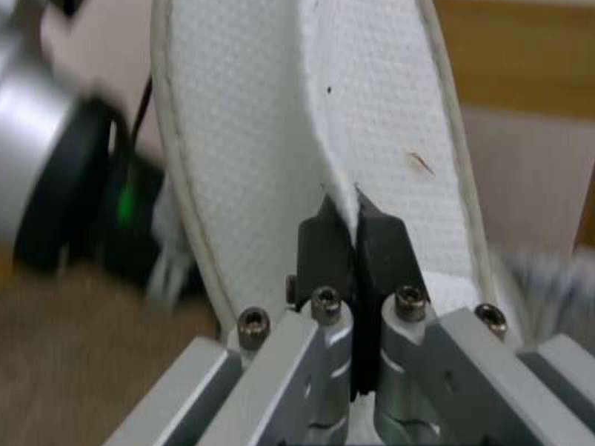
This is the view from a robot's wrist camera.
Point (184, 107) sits 0.149 metres from the camera.
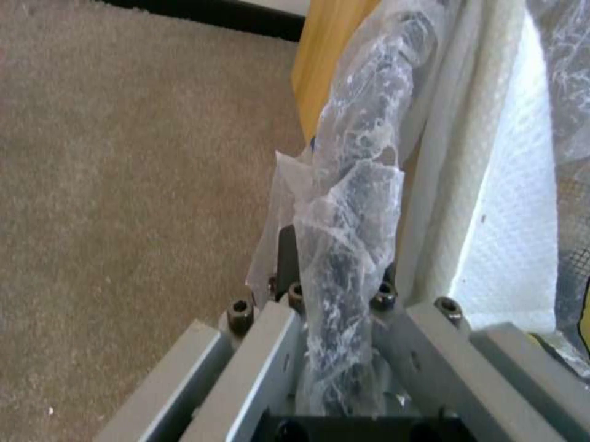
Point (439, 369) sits 0.075 metres from the camera.
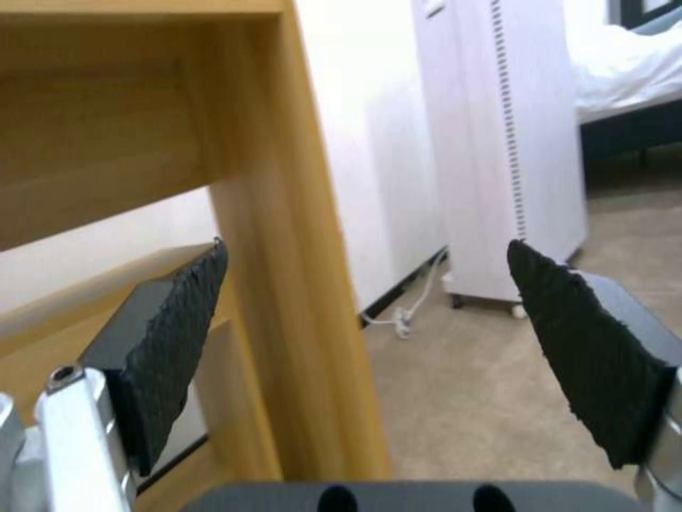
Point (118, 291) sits 0.438 metres from the camera.
